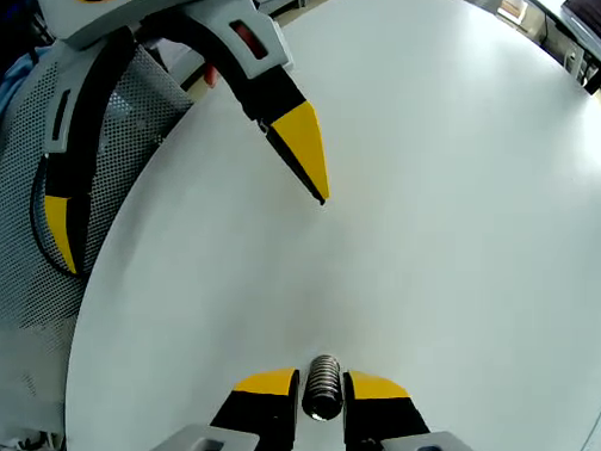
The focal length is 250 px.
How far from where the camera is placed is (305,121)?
10.6 centimetres

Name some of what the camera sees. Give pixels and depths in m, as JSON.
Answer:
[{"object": "spring", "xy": [324, 388], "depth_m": 0.084}]

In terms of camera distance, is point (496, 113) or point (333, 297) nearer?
point (333, 297)

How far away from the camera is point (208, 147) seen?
181 mm

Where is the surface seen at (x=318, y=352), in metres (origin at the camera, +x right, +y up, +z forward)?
(0.010, -0.073, 0.132)

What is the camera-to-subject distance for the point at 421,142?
16.5 cm

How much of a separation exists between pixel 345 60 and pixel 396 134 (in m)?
0.097

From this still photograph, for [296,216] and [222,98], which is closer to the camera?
[296,216]

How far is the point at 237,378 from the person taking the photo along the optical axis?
132 mm

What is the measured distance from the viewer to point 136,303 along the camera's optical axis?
15.1 centimetres

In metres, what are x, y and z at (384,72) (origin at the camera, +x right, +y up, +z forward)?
(0.073, 0.141, 0.190)

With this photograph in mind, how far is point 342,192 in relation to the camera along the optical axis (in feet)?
0.522

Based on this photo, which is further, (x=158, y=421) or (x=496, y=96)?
(x=496, y=96)

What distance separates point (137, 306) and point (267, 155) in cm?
14.4

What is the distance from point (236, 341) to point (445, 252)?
0.466 ft

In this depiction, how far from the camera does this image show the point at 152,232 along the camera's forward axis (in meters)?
0.165

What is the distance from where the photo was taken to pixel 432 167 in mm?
159

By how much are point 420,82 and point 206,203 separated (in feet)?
0.677
